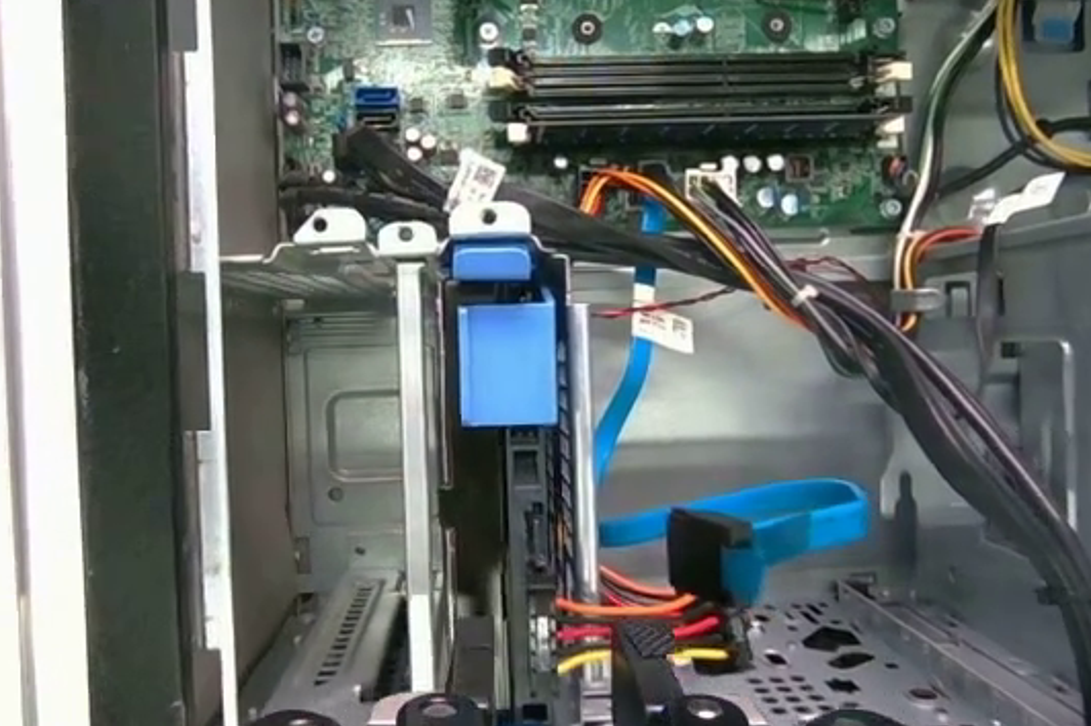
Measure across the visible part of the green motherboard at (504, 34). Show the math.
Physical size ≈ 24.4 cm
Edge pixels: (279, 34), (899, 34)
Apparent size = 899 - 279 = 620 px
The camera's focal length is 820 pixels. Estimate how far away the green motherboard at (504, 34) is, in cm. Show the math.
Distance from the camera = focal length * physical size / apparent size = 820 * 24.4 / 620 = 32.3 cm
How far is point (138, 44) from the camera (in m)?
0.157
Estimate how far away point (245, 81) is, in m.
0.260
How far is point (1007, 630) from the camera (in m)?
0.272
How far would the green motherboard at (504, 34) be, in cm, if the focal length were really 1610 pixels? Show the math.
Distance from the camera = focal length * physical size / apparent size = 1610 * 24.4 / 620 = 63.4 cm
